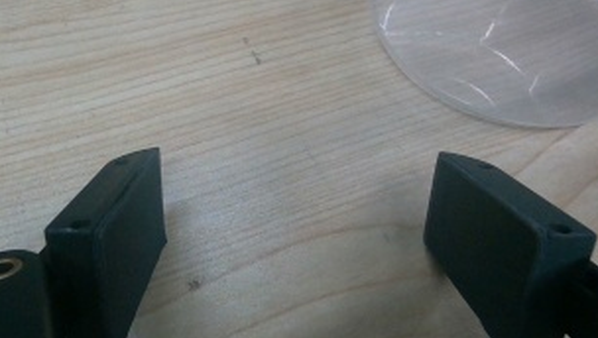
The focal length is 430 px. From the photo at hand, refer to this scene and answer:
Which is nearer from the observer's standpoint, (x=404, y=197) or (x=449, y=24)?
(x=404, y=197)

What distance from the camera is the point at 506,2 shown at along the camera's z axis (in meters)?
0.156

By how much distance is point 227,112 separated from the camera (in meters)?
0.123

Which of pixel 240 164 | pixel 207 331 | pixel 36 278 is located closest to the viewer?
pixel 36 278

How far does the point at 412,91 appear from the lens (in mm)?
134

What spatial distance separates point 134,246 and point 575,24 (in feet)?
0.525

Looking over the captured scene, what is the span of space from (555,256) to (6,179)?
0.123 metres

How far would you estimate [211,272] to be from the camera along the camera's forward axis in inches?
4.01

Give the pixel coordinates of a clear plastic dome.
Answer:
(510, 30)

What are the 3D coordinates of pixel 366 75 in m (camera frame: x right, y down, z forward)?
(0.021, -0.029, 0.135)

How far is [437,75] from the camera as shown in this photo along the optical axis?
0.452 ft

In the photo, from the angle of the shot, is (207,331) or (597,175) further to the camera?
(597,175)

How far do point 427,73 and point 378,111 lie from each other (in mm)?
23

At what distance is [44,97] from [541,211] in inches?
5.01

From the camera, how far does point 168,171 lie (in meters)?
0.113

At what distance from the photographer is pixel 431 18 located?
15.0cm

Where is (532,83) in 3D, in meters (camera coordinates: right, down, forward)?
(0.072, -0.027, 0.140)

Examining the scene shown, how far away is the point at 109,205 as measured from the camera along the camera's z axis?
0.067 m
